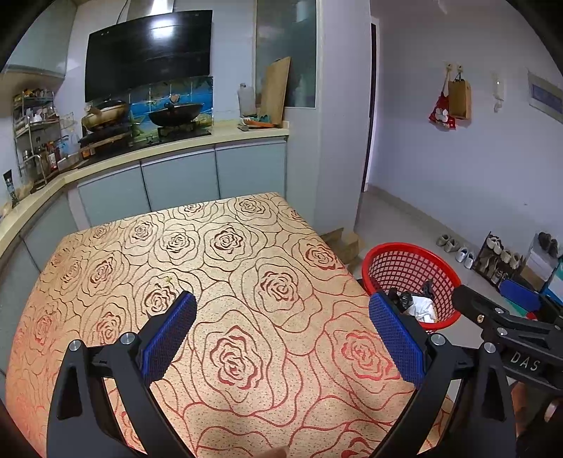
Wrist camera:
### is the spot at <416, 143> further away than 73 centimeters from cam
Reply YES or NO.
YES

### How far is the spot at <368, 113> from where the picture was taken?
89.1 centimeters

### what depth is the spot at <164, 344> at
7.0 centimeters

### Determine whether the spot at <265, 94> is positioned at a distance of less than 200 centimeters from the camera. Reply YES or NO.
YES

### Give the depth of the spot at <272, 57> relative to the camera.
99.4 centimeters

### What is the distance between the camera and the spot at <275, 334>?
23.4 centimeters

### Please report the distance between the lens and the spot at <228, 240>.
39.0 centimeters

